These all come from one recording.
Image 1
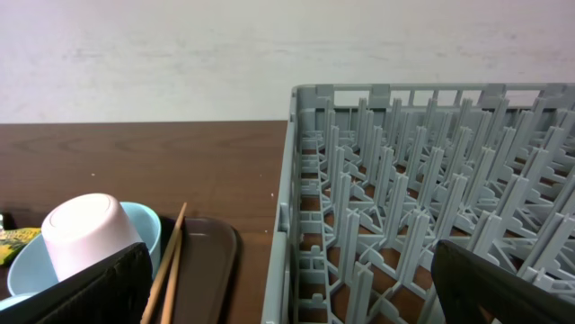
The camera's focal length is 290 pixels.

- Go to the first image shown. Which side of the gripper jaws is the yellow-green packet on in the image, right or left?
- Left
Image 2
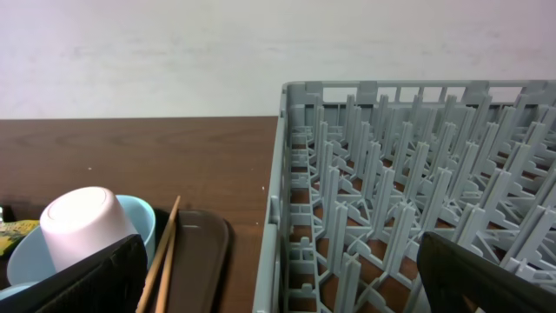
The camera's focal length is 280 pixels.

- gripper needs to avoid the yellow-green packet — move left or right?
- Right
